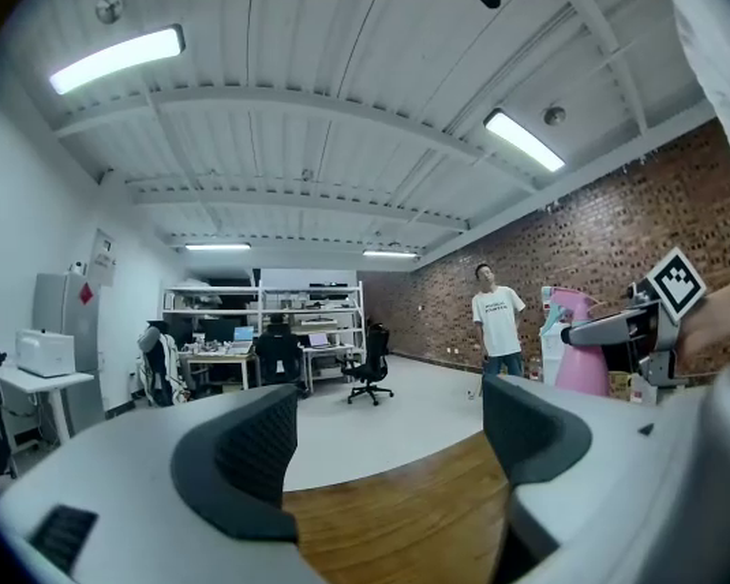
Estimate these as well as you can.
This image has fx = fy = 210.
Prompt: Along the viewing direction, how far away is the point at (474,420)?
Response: about 1.74 m

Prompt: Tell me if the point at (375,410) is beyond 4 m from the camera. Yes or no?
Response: no

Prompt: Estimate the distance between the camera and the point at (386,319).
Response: about 6.85 m

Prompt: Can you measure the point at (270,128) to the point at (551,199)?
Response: about 3.46 m

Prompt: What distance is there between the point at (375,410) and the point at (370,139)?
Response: about 3.10 m

